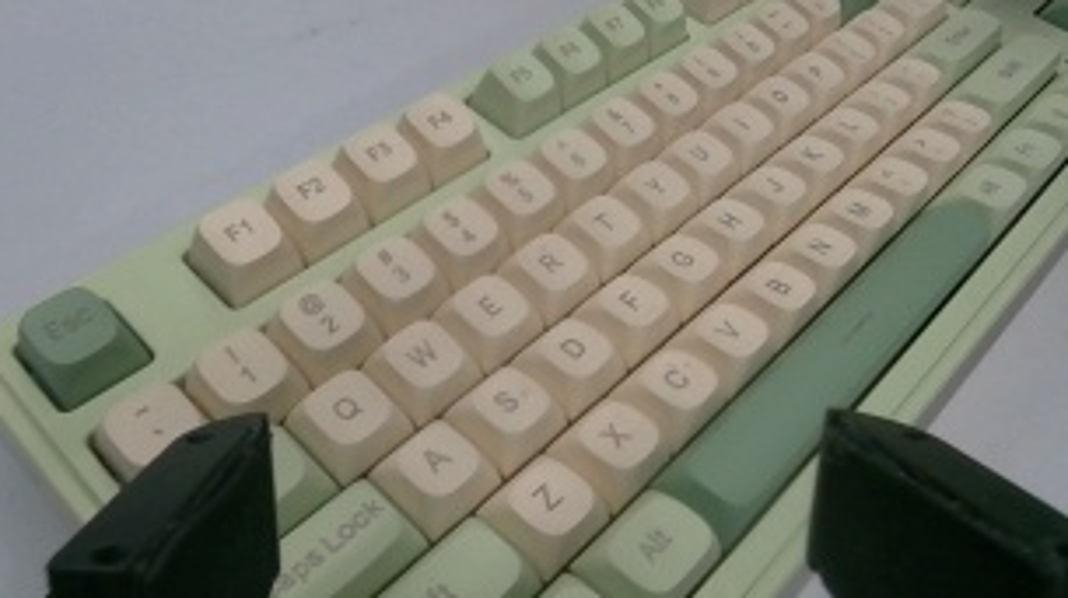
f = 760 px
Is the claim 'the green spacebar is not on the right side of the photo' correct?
No

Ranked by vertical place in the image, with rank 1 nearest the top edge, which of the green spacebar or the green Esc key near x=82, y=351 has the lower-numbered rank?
The green Esc key

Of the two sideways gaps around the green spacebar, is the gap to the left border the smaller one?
No

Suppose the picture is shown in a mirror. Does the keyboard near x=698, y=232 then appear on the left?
Yes

